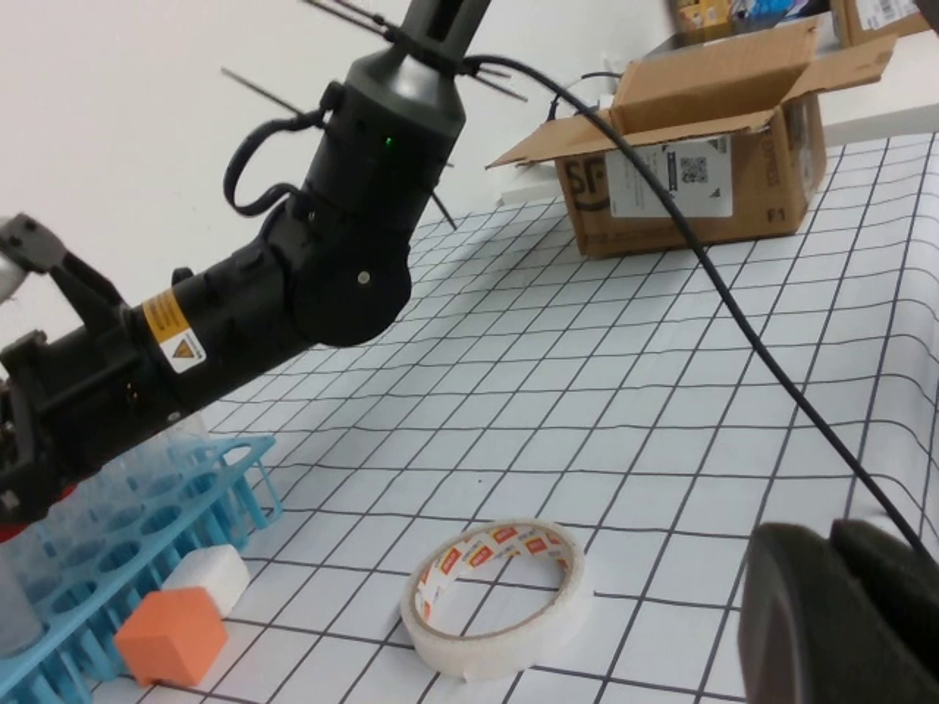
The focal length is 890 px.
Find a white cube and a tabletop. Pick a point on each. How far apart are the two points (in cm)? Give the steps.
White cube: pixel (213, 577), depth ≈ 49.6 cm
Tabletop: pixel (587, 398), depth ≈ 60.7 cm
Difference in the image plane ≈ 24.0 cm
Depth difference = 60.7 - 49.6 = 11.1 cm
Total distance = √(difference in the image plane² + depth difference²) = √(24.0² + 11.1²) = 26.4 cm
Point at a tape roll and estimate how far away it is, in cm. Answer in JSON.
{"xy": [498, 594], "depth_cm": 45.1}
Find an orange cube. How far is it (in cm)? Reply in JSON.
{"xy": [170, 640], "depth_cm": 44.4}
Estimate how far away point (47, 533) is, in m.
0.496
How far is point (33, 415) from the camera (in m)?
0.407
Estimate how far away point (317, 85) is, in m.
1.033
